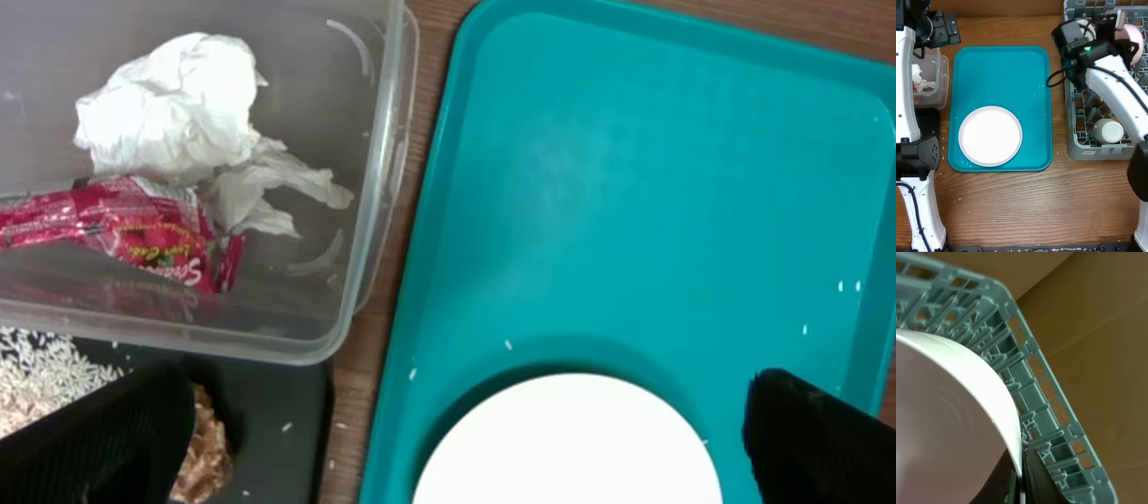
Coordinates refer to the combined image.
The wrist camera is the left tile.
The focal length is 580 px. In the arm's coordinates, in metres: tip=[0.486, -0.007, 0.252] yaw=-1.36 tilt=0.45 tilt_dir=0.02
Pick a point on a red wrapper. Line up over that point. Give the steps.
Red wrapper: pixel (102, 228)
Where the gripper would land: (429, 237)
Offset right in the image ≈ -0.165 m
Offset up in the image ≈ 0.009 m
Image right, in the arm's axes = (cos(yaw), sin(yaw)) = (cos(-1.36), sin(-1.36)) = (0.209, -0.978)
Image up, in the arm's axes = (-sin(yaw), cos(yaw)) = (0.978, 0.209)
Move = offset right · image right + offset up · image up = -0.165 · (0.209, -0.978) + 0.009 · (0.978, 0.209) = (-0.026, 0.163) m
Goal = tip + move = (0.486, -0.007) + (-0.026, 0.163) = (0.460, 0.156) m
Length of the move = √((-0.026)² + 0.163²) = 0.165 m
Lined up before moving (within 0.02 m)? 0.165 ≥ 0.02, so no
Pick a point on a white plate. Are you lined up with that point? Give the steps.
White plate: pixel (559, 443)
Where the gripper would land: (429, 237)
Offset right in the image ≈ 0.080 m
Offset up in the image ≈ -0.127 m
Image right, in the arm's axes = (cos(yaw), sin(yaw)) = (cos(-1.36), sin(-1.36)) = (0.209, -0.978)
Image up, in the arm's axes = (-sin(yaw), cos(yaw)) = (0.978, 0.209)
Move = offset right · image right + offset up · image up = 0.080 · (0.209, -0.978) + (-0.127) · (0.978, 0.209) = (-0.107, -0.105) m
Goal = tip + move = (0.486, -0.007) + (-0.107, -0.105) = (0.379, -0.112) m
Length of the move = √((-0.107)² + (-0.105)²) = 0.150 m
Lined up (within 0.02 m)? 0.150 ≥ 0.02, so no
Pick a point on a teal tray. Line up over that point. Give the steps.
Teal tray: pixel (666, 184)
Where the gripper would land: (429, 237)
Offset right in the image ≈ 0.145 m
Offset up in the image ≈ 0.032 m
Image right, in the arm's axes = (cos(yaw), sin(yaw)) = (cos(-1.36), sin(-1.36)) = (0.209, -0.978)
Image up, in the arm's axes = (-sin(yaw), cos(yaw)) = (0.978, 0.209)
Move = offset right · image right + offset up · image up = 0.145 · (0.209, -0.978) + 0.032 · (0.978, 0.209) = (0.062, -0.135) m
Goal = tip + move = (0.486, -0.007) + (0.062, -0.135) = (0.548, -0.142) m
Length of the move = √(0.062² + (-0.135)²) = 0.149 m
Lined up before moving (within 0.02 m)? 0.149 ≥ 0.02, so no
